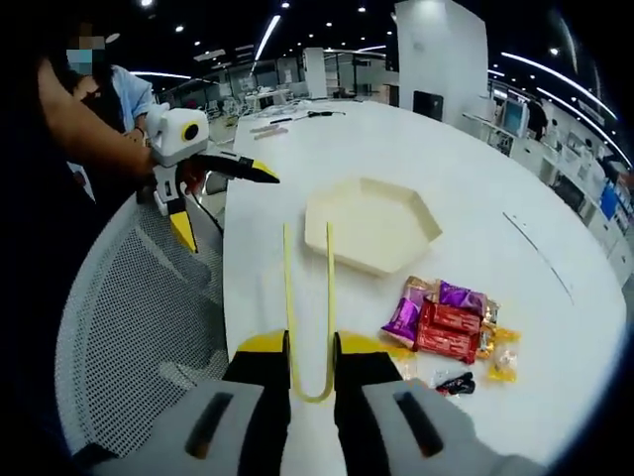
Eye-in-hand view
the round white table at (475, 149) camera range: 24.8 inches
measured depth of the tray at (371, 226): 12.6 inches
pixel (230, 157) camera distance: 10.7 inches
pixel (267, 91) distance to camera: 173.8 inches
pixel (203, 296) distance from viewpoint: 10.1 inches
